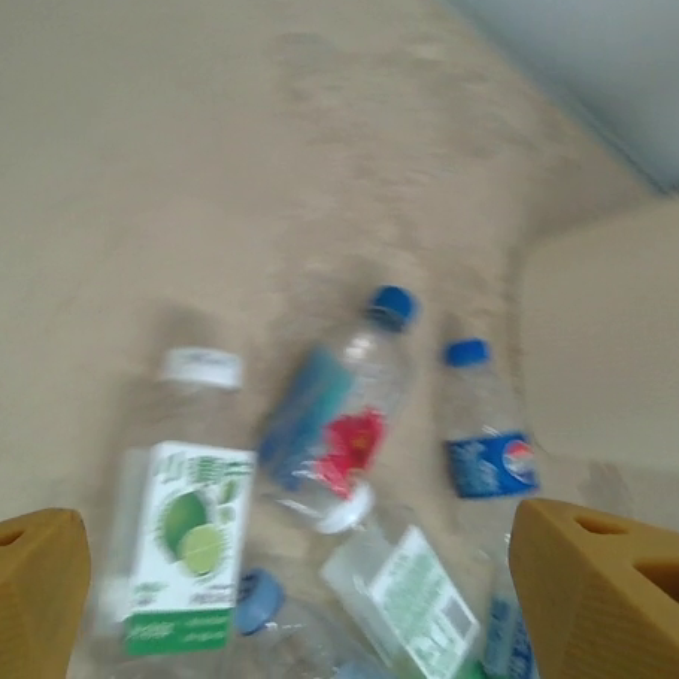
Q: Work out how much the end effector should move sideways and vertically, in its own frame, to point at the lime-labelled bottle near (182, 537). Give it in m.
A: It's 0.052 m to the left and 0.140 m down in the gripper's frame.
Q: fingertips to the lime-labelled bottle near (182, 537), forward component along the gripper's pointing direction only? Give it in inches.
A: 5.1 in from the fingertips.
